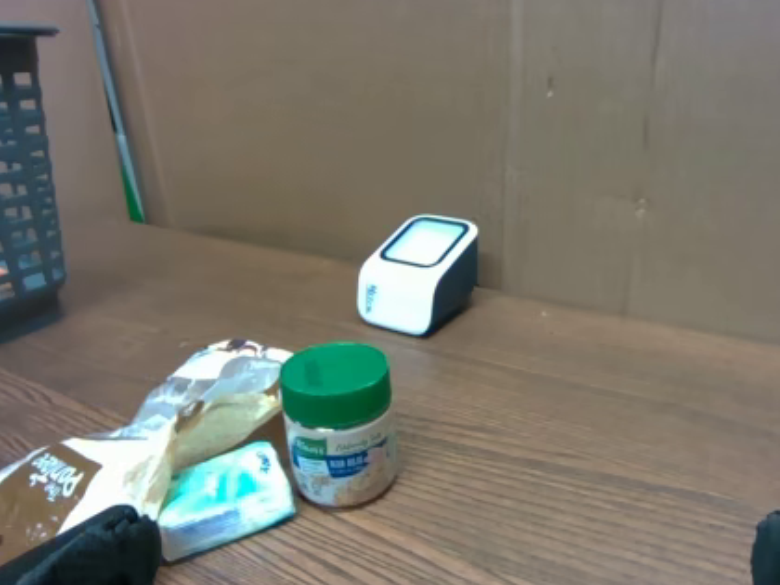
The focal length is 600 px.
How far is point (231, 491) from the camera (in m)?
0.35
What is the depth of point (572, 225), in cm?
64.4
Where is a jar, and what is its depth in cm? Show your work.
Position in the image: (337, 394)
Edges: (330, 343), (350, 505)
Span in pixels = √((350 − 330)² + (505 − 343)²) = 163 px
Physical span ≈ 10.1 cm
Depth = focal length × physical span ÷ span in pixels = 600 × 10.1 ÷ 163 = 37.2 cm
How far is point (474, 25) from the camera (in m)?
0.62
